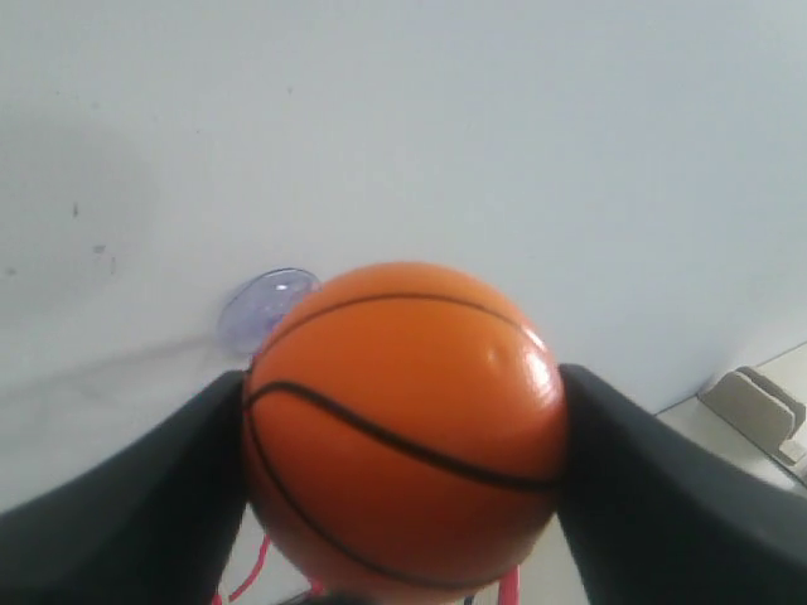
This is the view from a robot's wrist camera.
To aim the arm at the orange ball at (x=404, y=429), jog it 0.1 centimeters to the left and 1.6 centimeters up.
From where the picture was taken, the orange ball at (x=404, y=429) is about 9.5 centimeters away.
